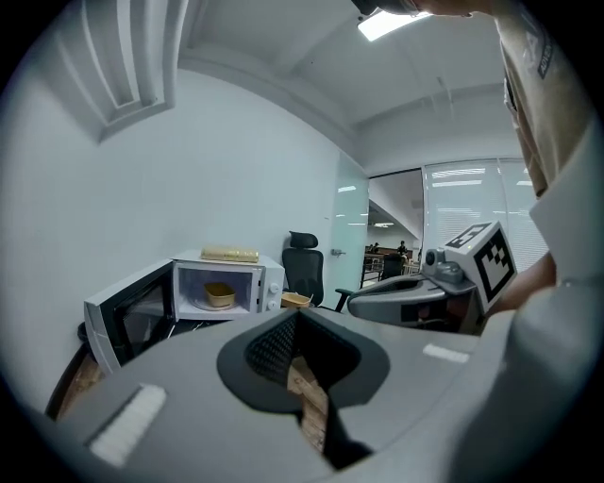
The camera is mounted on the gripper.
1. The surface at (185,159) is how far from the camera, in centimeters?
78.9 centimeters.
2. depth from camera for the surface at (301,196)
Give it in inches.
58.2 inches.
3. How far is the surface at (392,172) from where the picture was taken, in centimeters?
201.7 centimeters.
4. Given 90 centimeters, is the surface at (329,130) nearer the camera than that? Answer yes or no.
No.
